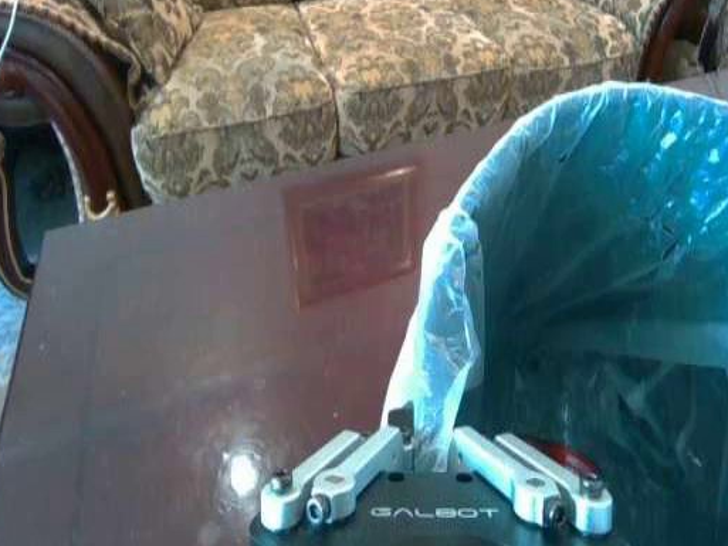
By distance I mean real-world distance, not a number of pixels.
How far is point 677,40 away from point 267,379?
1.729m

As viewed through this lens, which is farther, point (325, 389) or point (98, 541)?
point (325, 389)

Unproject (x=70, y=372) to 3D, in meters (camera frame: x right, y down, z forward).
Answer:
(-0.384, 0.097, 0.631)

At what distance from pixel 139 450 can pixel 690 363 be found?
0.550 m

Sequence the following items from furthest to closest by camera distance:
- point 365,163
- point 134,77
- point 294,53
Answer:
point 294,53
point 134,77
point 365,163

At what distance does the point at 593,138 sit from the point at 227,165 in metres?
1.108

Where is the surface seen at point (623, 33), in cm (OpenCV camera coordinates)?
(86.5, -60.0, 146.4)

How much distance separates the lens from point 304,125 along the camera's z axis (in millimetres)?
1247

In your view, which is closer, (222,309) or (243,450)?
(243,450)

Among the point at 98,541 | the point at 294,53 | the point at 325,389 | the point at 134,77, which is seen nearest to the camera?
the point at 98,541

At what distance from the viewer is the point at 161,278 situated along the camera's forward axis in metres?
0.741

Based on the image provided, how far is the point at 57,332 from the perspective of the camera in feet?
2.229

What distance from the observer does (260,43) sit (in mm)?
1374

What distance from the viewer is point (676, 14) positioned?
1.466m

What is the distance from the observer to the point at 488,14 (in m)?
1.543

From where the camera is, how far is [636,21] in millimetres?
1467

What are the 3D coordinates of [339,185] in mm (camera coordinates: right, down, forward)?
(-44, -128, 889)

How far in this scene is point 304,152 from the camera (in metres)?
1.277

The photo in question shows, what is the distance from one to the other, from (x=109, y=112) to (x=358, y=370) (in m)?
0.902

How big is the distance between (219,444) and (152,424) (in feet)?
0.295

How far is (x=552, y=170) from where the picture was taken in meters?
0.252

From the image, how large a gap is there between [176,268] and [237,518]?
0.365 m

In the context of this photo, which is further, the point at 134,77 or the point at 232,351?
the point at 134,77
